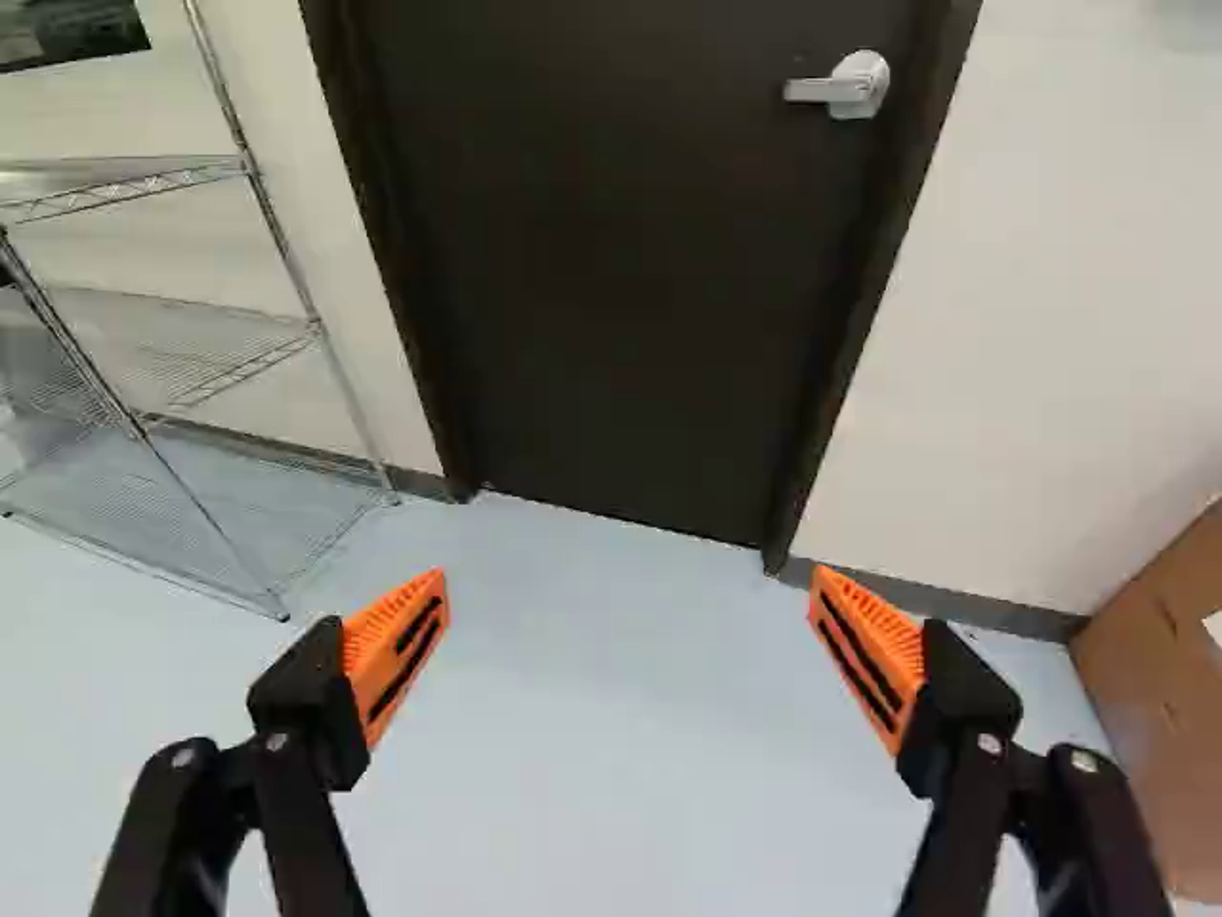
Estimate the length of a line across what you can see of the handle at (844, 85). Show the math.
True size ≈ 14.2 cm
Edge pixels: (785, 85), (888, 85)
Size in pixels = 888 - 785 = 103 px
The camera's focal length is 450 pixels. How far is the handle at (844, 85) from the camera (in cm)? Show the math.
Distance = focal length * true size / size in pixels = 450 * 14.2 / 103 = 62.0 cm
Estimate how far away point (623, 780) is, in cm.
83.1
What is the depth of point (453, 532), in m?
1.294
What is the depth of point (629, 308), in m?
0.957
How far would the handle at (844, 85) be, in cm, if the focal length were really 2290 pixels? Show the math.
Distance = focal length * true size / size in pixels = 2290 * 14.2 / 103 = 315.7 cm
